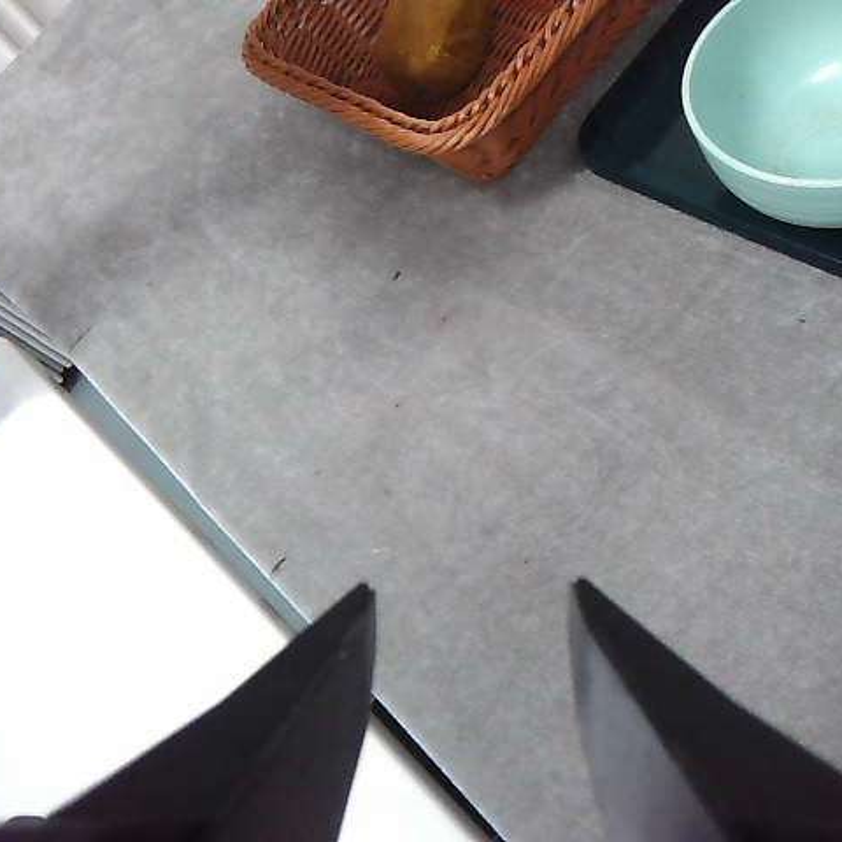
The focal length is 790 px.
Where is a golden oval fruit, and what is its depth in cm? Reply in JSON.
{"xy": [434, 42], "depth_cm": 40.4}
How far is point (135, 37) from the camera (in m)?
0.606
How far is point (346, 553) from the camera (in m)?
0.349
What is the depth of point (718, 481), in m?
0.305
